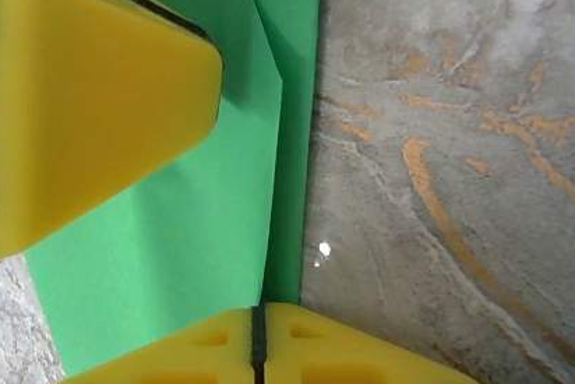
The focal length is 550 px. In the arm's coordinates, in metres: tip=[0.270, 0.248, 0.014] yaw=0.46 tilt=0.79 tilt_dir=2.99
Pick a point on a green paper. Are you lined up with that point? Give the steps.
Green paper: pixel (163, 256)
Going straight down, the gripper lands at: (275, 326)
Error right in the image ≈ -0.024 m
Error up in the image ≈ 0.010 m
Image right, in the arm's axes = (cos(yaw), sin(yaw)) = (cos(0.46), sin(0.46)) = (0.896, 0.444)
Image up, in the arm's axes = (-sin(yaw), cos(yaw)) = (-0.444, 0.896)
Move = error right × image right + error up × image up = -0.024 × (0.896, 0.444) + 0.010 × (-0.444, 0.896) = (-0.026, -0.002) m
Target = tip + move = (0.270, 0.248) + (-0.026, -0.002) = (0.244, 0.246) m
Distance to move = √((-0.026)² + (-0.002)²) = 0.026 m
Lined up (within 0.02 m)? 0.026 ≥ 0.02, so no
